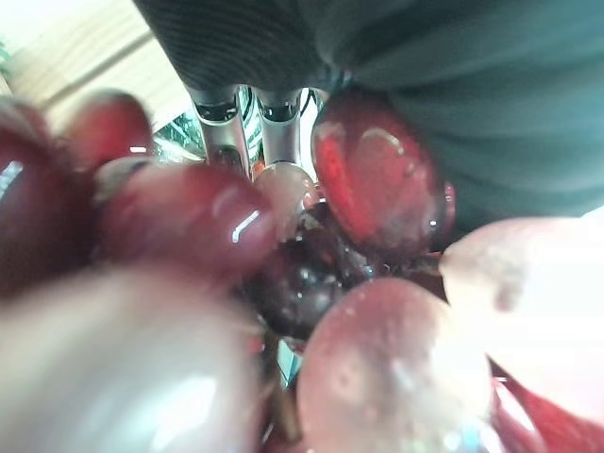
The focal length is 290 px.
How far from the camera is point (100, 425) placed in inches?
1.60

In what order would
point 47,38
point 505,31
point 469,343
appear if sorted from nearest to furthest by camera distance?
point 505,31 → point 469,343 → point 47,38

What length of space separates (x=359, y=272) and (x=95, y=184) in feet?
0.198

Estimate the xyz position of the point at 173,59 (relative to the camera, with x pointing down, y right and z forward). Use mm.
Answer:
(-53, -39, 85)

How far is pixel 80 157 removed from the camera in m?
0.068

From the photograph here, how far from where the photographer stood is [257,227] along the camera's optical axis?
62mm

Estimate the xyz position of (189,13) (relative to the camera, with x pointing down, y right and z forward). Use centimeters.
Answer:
(-3.8, -2.0, 4.9)

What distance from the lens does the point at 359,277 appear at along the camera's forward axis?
6.6cm

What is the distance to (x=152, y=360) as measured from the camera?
4.6 centimetres

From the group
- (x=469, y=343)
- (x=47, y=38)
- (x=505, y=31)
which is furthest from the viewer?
(x=47, y=38)

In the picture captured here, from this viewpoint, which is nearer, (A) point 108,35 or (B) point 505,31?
(B) point 505,31

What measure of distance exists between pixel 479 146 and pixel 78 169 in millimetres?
78

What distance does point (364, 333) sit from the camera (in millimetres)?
55

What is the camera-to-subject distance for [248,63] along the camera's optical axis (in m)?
0.058

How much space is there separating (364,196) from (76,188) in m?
0.059

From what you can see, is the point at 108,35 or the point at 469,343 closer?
the point at 469,343

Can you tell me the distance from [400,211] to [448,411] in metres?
0.035

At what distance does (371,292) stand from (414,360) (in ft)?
0.048

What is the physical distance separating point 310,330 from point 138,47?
0.265m

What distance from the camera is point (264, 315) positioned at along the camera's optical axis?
67 mm

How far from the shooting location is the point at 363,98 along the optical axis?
55 millimetres

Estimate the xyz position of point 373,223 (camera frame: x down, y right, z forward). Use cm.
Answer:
(-0.4, 1.3, 6.0)
